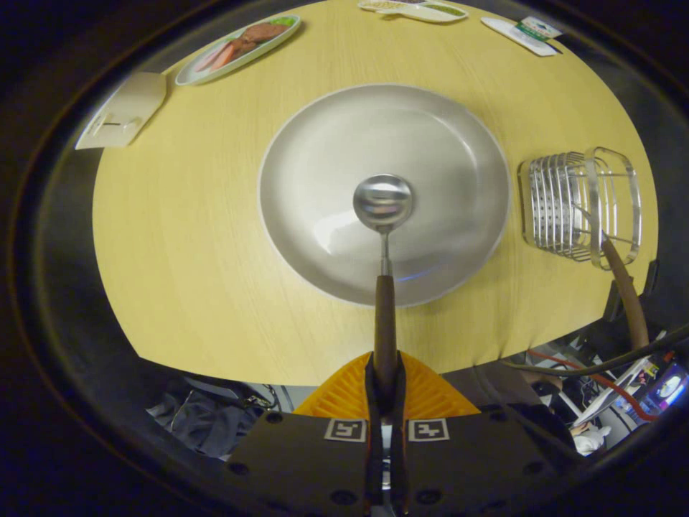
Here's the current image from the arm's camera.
**What's the range from the camera to the spoon at pixel (382, 208)?
a) 18 centimetres
b) 33 centimetres**
a)

**Which has the lower depth value, the grey plate at pixel (328, 136) or the surface at (437, 339)?
a) the surface at (437, 339)
b) the grey plate at pixel (328, 136)**
b)

**How much more distant than the surface at (565, 223) is the surface at (497, 327)?
a) 12 centimetres
b) 6 centimetres
c) 8 centimetres
d) 17 centimetres**
c)

**I want to know how far the spoon at pixel (382, 208) is from the surface at (545, 228).
a) 7 centimetres
b) 15 centimetres
c) 3 centimetres**
b)

**Give me the direct distance from the surface at (437, 339) to the surface at (411, 135).
a) 46 centimetres
b) 23 centimetres**
b)

**How far does the surface at (412, 109) lie from the point of view of this shot?
a) 30 centimetres
b) 55 centimetres
c) 16 centimetres
d) 9 centimetres**
c)

**Tell me the distance from the camera to the surface at (545, 228).
a) 7 centimetres
b) 15 centimetres**
b)

**What is the distance between the camera and the surface at (411, 135)?
a) 2 centimetres
b) 9 centimetres
c) 4 centimetres
d) 17 centimetres**
d)

